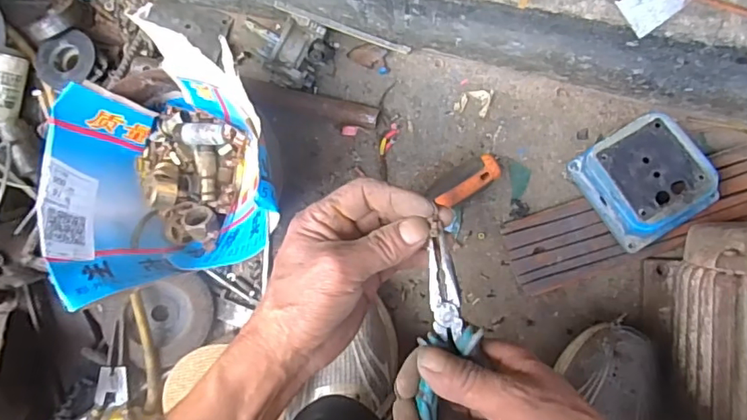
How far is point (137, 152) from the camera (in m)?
0.40
